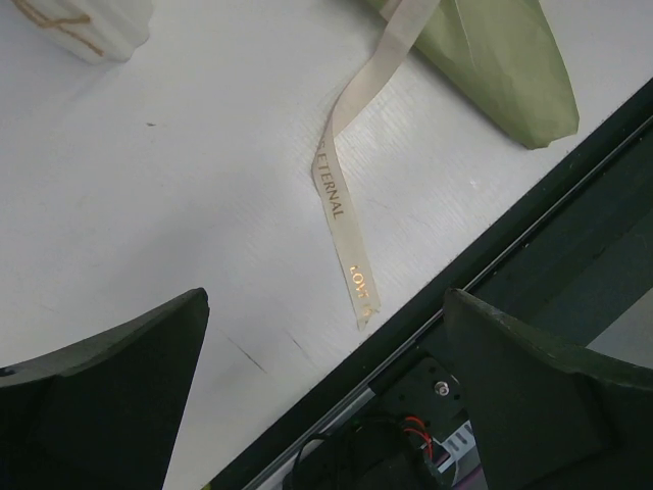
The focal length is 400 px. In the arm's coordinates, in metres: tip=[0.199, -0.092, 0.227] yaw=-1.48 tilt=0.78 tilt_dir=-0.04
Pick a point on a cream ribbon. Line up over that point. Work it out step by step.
Cream ribbon: pixel (411, 15)
Where the gripper would land: (299, 243)
Gap right in the picture ≈ 0.086 m
Gap up in the picture ≈ 0.178 m
Picture right, in the arm's axes = (cos(yaw), sin(yaw)) = (cos(-1.48), sin(-1.48)) = (0.091, -0.996)
Picture up, in the arm's axes = (-sin(yaw), cos(yaw)) = (0.996, 0.091)
Move = gap right * picture right + gap up * picture up = 0.086 * (0.091, -0.996) + 0.178 * (0.996, 0.091) = (0.185, -0.069) m
Target = tip + move = (0.199, -0.092) + (0.185, -0.069) = (0.384, -0.161) m
Distance to move = sqrt(0.185^2 + (-0.069)^2) = 0.197 m
Lined up already (within 0.02 m)? 0.197 >= 0.02, so no
